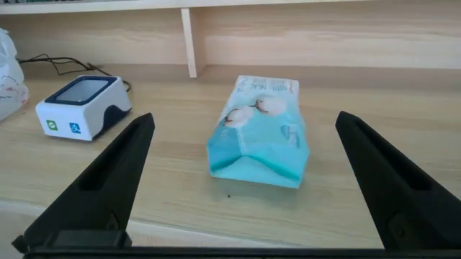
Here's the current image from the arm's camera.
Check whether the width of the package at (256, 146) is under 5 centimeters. no
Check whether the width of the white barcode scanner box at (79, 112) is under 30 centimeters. yes
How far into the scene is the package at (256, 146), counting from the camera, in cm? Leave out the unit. 24.9
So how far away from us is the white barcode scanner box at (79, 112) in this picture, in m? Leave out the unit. 0.348
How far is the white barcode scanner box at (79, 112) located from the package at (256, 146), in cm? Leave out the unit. 27.3
